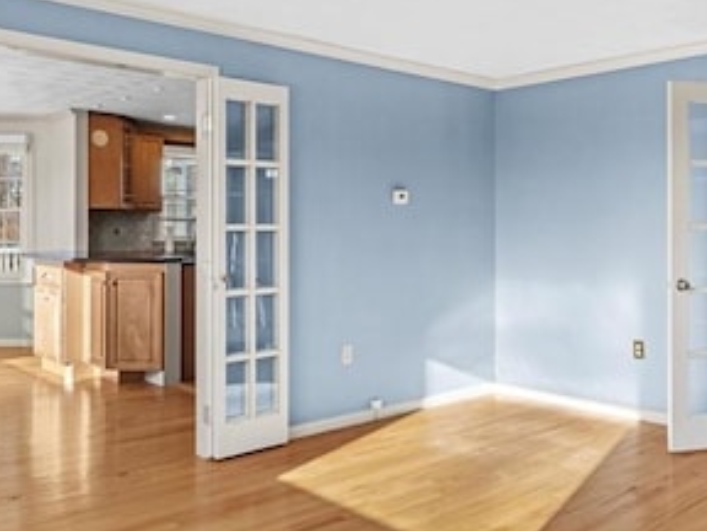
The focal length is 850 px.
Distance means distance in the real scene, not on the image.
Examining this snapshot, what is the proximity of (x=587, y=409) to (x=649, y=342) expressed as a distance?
26.0 inches

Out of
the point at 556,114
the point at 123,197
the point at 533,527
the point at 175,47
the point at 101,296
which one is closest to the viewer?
the point at 533,527

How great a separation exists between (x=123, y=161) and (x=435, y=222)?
400 cm

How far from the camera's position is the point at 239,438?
4.79 metres

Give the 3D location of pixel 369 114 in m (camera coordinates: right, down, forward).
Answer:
(0.11, -1.00, 5.57)

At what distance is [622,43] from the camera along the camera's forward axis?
16.8 ft

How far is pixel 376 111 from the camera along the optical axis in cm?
561

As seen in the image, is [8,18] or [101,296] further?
[101,296]

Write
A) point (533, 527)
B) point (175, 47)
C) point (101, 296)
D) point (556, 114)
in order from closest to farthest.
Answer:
point (533, 527), point (175, 47), point (556, 114), point (101, 296)

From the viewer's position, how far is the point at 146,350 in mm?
7087

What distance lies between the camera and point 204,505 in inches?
156

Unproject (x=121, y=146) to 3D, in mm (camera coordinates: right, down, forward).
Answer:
(-2340, -1209, 8642)

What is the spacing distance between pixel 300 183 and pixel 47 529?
243 cm

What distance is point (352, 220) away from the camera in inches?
216

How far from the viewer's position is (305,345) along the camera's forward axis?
17.2 ft

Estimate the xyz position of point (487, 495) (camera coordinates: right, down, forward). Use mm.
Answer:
(645, 1099, 4042)

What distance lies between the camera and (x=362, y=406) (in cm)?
555

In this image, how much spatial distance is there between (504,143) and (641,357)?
6.18 feet

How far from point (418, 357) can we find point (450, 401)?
0.45 m

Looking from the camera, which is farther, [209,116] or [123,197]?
[123,197]

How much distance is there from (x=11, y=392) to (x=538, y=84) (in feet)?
15.4

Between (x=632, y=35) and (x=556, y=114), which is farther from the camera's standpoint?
(x=556, y=114)

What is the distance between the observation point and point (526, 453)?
4773 millimetres
